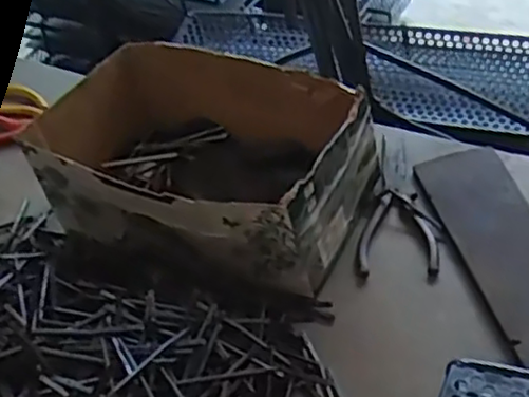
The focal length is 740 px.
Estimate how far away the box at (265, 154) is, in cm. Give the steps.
Endpoints: (35, 120), (362, 208)
True size: about 31.9 cm
Size in the image = sqrt((362 - 35)^2 + (208 - 120)^2) = 339 px
Distance = focal length * true size / size in the image = 740 * 31.9 / 339 = 69.6 cm
